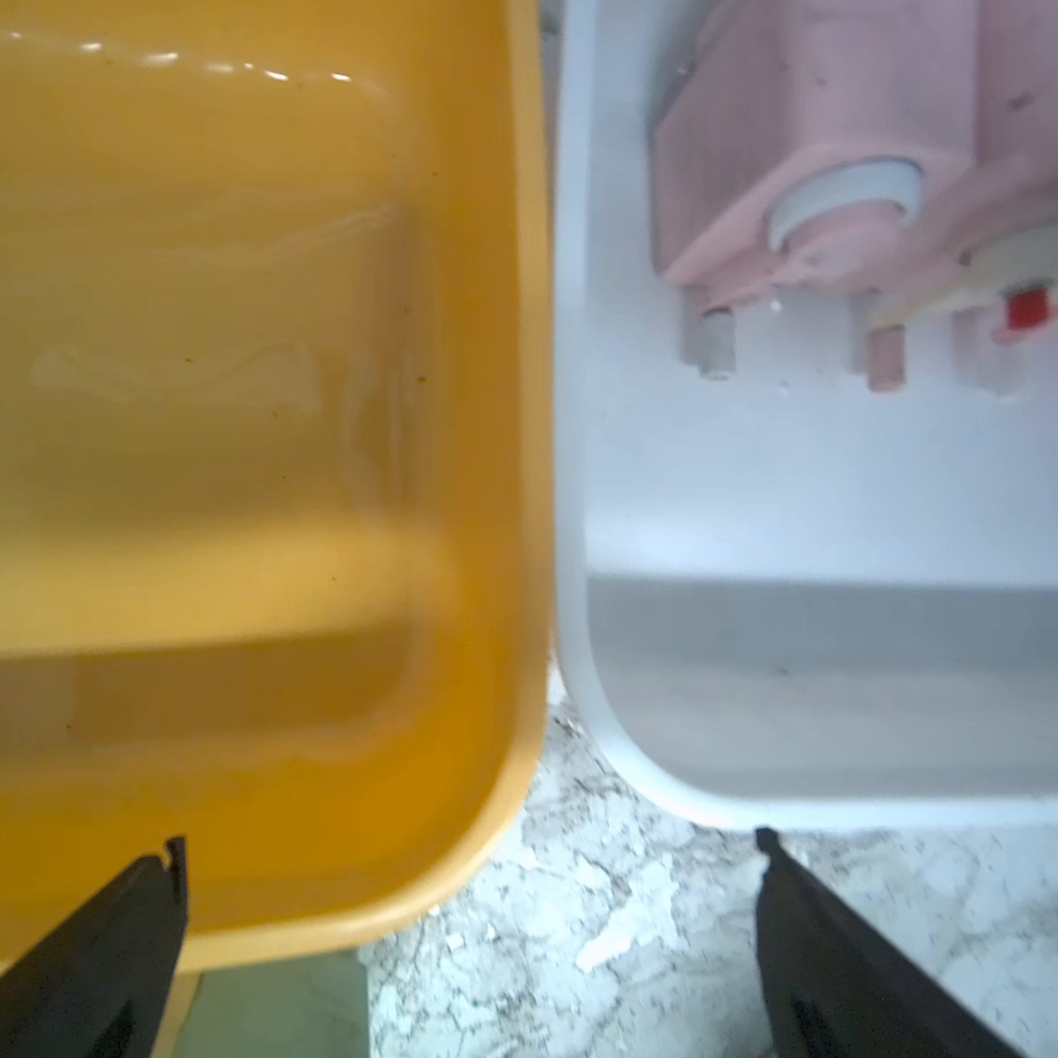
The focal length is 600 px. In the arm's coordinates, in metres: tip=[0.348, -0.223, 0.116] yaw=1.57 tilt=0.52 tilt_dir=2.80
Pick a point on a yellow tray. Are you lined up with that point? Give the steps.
Yellow tray: pixel (62, 306)
Going straight down, the gripper lands at: (395, 718)
Offset right in the picture ≈ -0.101 m
Offset up in the picture ≈ 0.121 m
Picture right, in the arm's axes = (cos(yaw), sin(yaw)) = (cos(1.57), sin(1.57)) = (0.001, 1.000)
Picture up, in the arm's axes = (-sin(yaw), cos(yaw)) = (-1.000, 0.001)
Move = offset right × picture right + offset up × picture up = -0.101 × (0.001, 1.000) + 0.121 × (-1.000, 0.001) = (-0.121, -0.101) m
Target = tip + move = (0.348, -0.223) + (-0.121, -0.101) = (0.227, -0.324) m
Distance to move = √((-0.121)² + (-0.101)²) = 0.158 m
Lined up (within 0.02 m)? 0.158 ≥ 0.02, so no
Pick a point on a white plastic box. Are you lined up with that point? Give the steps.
White plastic box: pixel (931, 604)
Going straight down, the gripper lands at: (395, 718)
Offset right in the picture ≈ 0.205 m
Offset up in the picture ≈ 0.031 m
Picture right, in the arm's axes = (cos(yaw), sin(yaw)) = (cos(1.57), sin(1.57)) = (0.001, 1.000)
Picture up, in the arm's axes = (-sin(yaw), cos(yaw)) = (-1.000, 0.001)
Move = offset right × picture right + offset up × picture up = 0.205 × (0.001, 1.000) + 0.031 × (-1.000, 0.001) = (-0.031, 0.205) m
Target = tip + move = (0.348, -0.223) + (-0.031, 0.205) = (0.317, -0.018) m
Distance to move = √((-0.031)² + 0.205²) = 0.207 m
Lined up (within 0.02 m)? 0.207 ≥ 0.02, so no
